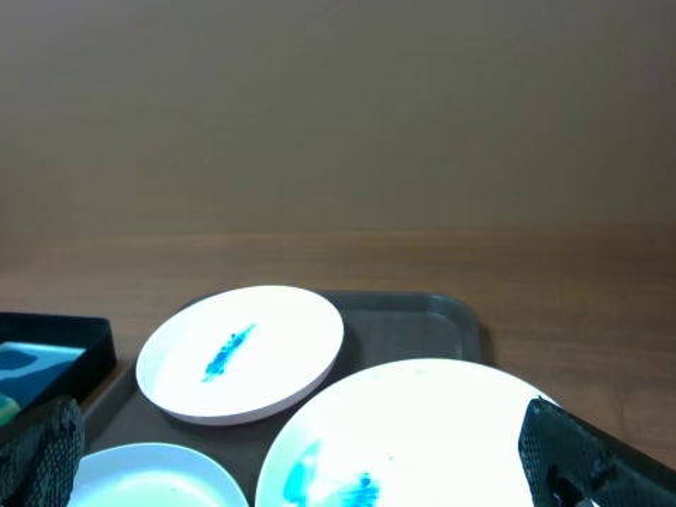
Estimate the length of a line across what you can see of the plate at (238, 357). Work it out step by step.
True size ~ 17.9 cm
Opposite edges: (141, 389), (341, 322)
Apparent size = sqrt((341 - 141)**2 + (389 - 322)**2) = 211 px
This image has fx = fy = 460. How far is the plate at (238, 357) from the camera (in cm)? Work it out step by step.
Distance from the camera = focal length * true size / apparent size = 460 * 17.9 / 211 = 39.0 cm
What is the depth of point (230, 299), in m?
0.487
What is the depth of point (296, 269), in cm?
57.0
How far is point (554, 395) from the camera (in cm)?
32.6
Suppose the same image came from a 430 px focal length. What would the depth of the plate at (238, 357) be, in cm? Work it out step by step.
Distance from the camera = focal length * true size / apparent size = 430 * 17.9 / 211 = 36.5 cm
